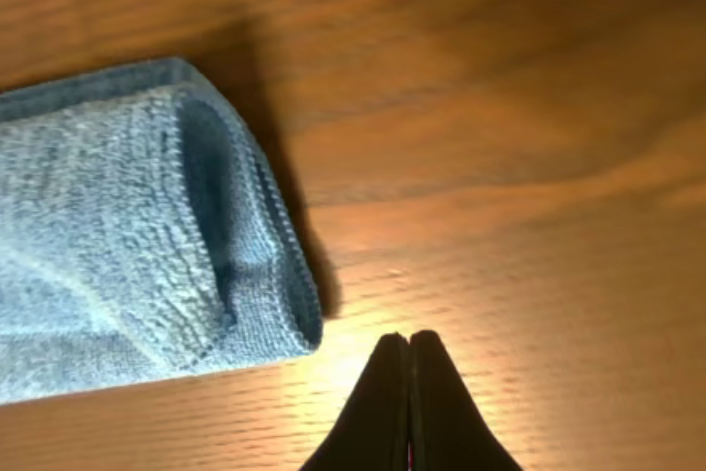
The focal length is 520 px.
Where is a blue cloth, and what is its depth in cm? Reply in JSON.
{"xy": [103, 271], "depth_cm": 14.7}
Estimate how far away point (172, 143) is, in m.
0.138
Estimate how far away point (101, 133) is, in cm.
14.3
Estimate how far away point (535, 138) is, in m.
0.155
